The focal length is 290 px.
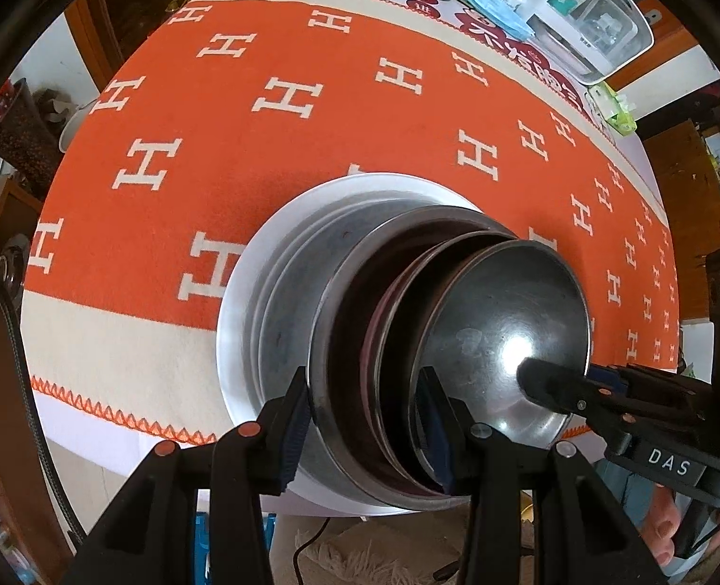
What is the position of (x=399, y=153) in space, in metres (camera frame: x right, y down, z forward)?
(0.030, -0.108, 0.208)

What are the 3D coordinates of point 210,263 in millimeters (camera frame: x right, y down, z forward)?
(-91, -18, 160)

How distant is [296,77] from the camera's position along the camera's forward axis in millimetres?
194

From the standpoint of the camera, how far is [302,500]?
15.5 cm

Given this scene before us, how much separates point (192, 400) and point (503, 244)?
0.183m

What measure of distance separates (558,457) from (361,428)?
0.245 ft

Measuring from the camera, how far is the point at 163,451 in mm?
61

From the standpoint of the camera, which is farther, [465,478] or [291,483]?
[291,483]

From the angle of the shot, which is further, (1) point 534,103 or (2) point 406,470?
(1) point 534,103

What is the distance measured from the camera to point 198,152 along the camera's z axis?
16.5 centimetres

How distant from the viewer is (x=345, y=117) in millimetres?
200

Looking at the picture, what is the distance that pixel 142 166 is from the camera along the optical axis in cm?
15.2

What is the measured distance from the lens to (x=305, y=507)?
15.5 cm

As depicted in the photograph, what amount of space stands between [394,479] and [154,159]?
244 mm

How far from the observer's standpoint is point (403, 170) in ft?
0.676

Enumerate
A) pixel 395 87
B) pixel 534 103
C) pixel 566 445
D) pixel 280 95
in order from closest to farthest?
pixel 566 445, pixel 280 95, pixel 395 87, pixel 534 103

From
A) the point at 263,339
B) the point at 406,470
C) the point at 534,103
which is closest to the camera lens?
the point at 406,470

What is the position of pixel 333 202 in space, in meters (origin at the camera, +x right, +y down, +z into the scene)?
(-0.016, -0.053, 0.168)

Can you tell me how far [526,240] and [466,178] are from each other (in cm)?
13.8

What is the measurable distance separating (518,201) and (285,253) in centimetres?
21.8

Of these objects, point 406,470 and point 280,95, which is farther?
point 280,95

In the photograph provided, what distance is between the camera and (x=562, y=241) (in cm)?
25.3

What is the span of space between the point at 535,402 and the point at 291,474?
133 mm
